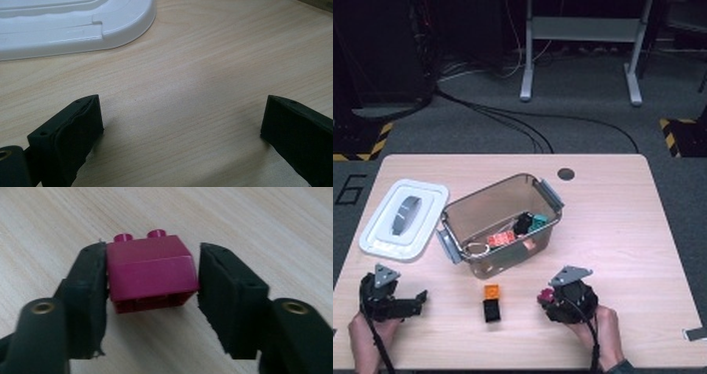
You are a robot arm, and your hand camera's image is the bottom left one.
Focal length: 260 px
[INFO] the magenta brick @ (151, 269) aperture needed: 0.03 m
